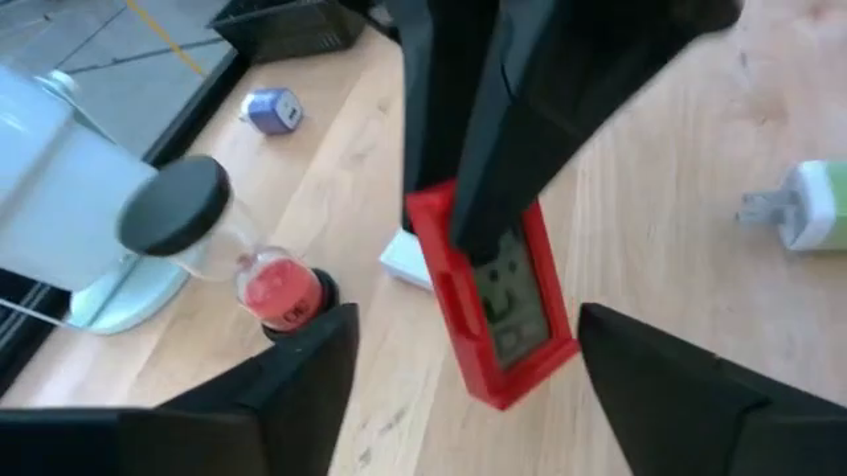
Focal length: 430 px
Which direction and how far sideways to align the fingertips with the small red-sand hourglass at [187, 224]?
0.095 meters to the left.
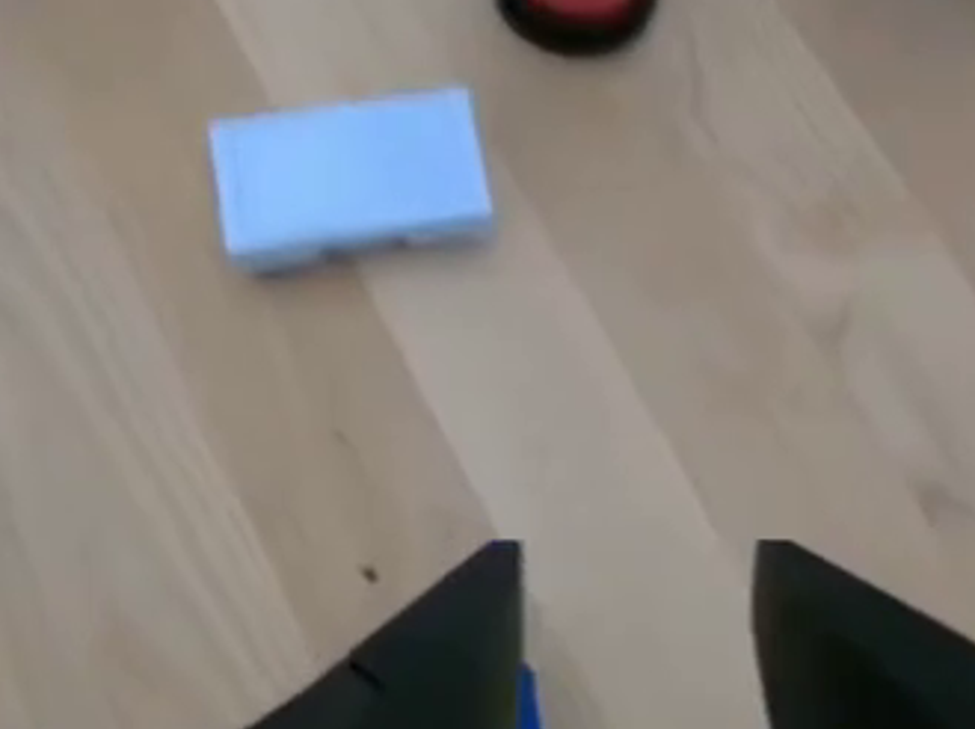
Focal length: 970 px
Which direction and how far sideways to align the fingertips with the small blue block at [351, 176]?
0.056 meters to the left.
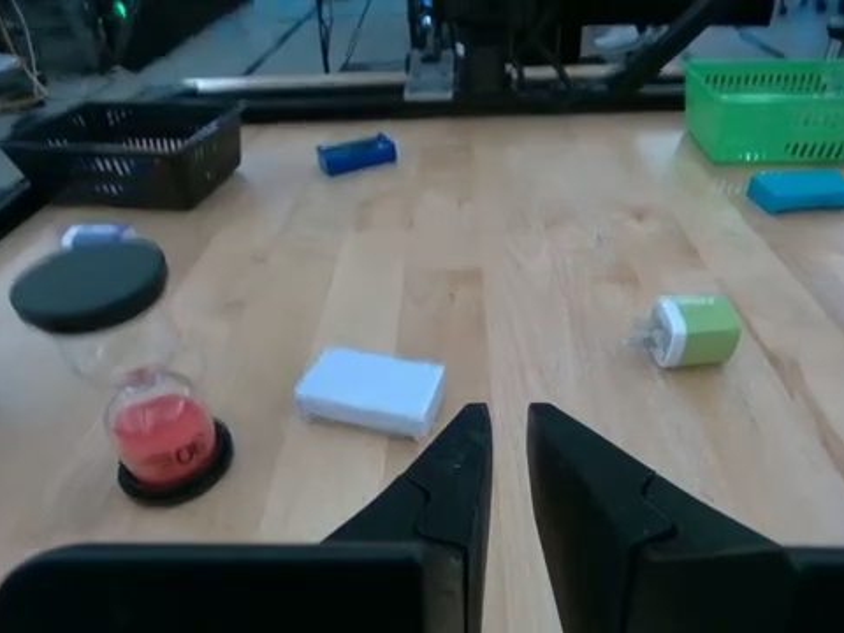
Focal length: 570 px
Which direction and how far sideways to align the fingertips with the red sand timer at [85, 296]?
0.122 meters to the left.
